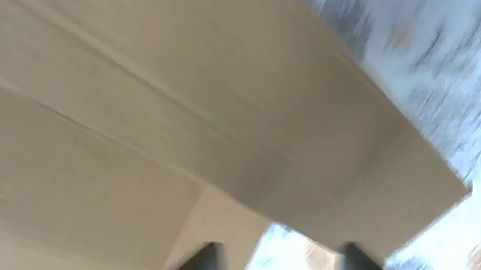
Along the approach direction, how far is the cardboard at (110, 106) past the fingertips?
A) 40 mm
B) 81 mm
C) 20 mm
C
Which way is the cardboard at (110, 106) from the fingertips, left or right, and how far?
A) right: 49 mm
B) left: 49 mm
B
